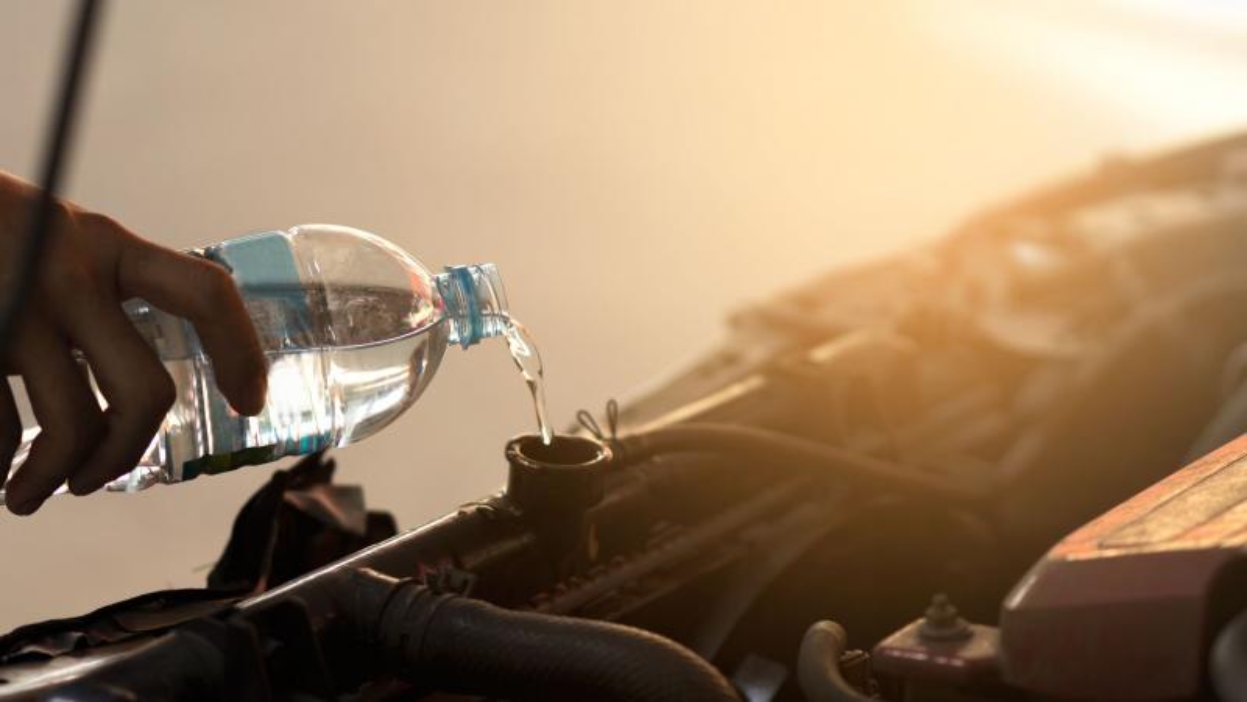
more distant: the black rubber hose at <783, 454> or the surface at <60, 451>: The black rubber hose at <783, 454>
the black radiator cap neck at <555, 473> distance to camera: 82 centimetres
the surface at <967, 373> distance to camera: 119 centimetres
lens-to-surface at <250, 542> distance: 88 centimetres
